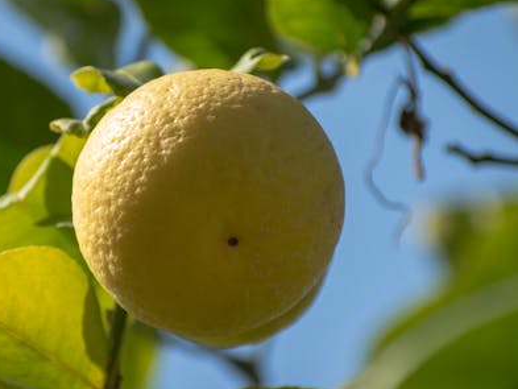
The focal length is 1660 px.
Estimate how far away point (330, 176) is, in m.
0.452
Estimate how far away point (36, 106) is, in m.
0.700
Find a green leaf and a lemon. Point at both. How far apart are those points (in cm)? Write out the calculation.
Green leaf: pixel (19, 321), depth ≈ 48.4 cm
Lemon: pixel (210, 206), depth ≈ 43.2 cm
Gap across the image ≈ 6.5 cm
Depth gap = 48.4 - 43.2 = 5.2 cm
Straight-line distance = √(gap across the image² + depth gap²) = √(6.5² + 5.2²) = 8.3 cm
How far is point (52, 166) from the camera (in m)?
0.506
